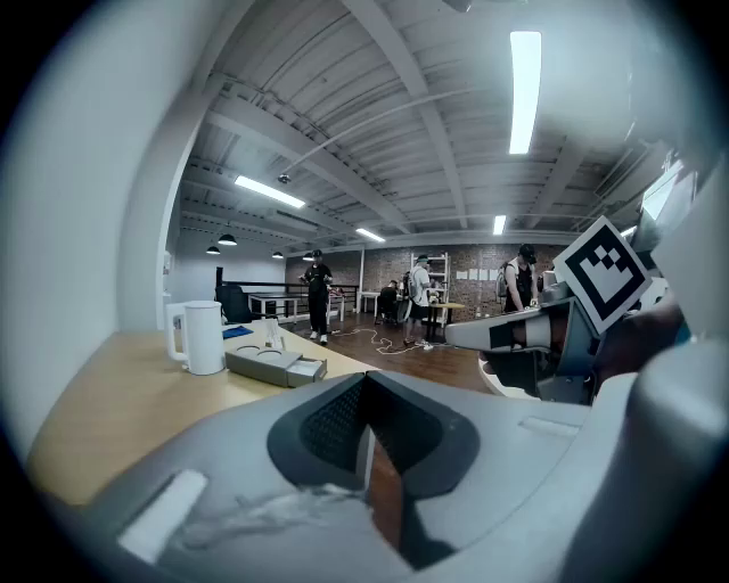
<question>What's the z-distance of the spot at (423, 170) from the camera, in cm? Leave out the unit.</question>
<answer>243.3</answer>
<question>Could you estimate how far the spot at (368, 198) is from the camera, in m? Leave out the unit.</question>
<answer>3.089</answer>
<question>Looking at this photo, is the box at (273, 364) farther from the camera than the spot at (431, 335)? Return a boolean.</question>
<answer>false</answer>
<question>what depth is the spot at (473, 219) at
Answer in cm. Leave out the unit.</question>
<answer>379.4</answer>
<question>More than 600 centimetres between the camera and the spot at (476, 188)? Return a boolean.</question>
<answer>false</answer>
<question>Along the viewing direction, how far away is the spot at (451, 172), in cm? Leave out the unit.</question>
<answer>204.4</answer>
